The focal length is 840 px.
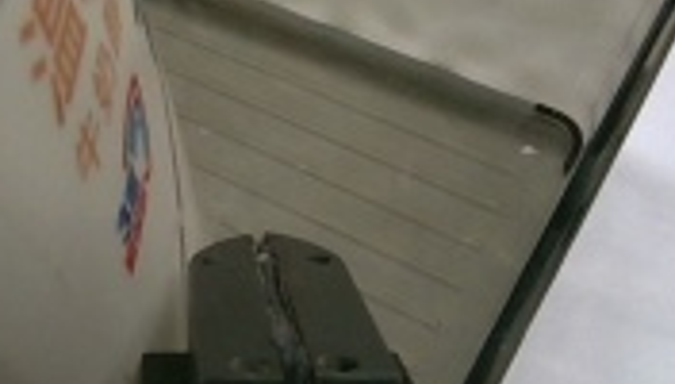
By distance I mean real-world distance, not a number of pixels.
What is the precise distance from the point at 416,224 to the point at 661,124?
0.195 feet

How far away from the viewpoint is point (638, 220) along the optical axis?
187 millimetres

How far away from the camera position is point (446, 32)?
0.641 feet

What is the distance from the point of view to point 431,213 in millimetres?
186

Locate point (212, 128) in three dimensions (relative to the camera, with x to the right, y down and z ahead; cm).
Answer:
(-3.0, -1.5, 19.7)

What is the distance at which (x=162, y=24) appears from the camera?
0.699 feet

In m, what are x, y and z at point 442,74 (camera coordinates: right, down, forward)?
(0.023, -0.027, 0.204)

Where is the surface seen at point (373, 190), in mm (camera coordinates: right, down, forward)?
(7, 0, 189)

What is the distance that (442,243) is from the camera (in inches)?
7.19

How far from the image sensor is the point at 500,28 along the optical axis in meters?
0.187

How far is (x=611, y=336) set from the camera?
0.568 feet

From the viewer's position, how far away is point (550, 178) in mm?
190

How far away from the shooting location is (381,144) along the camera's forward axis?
0.195 metres

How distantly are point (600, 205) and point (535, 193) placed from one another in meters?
0.013

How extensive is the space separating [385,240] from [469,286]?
0.020 metres

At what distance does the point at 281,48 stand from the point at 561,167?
0.231 ft

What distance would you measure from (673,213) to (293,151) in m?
0.080
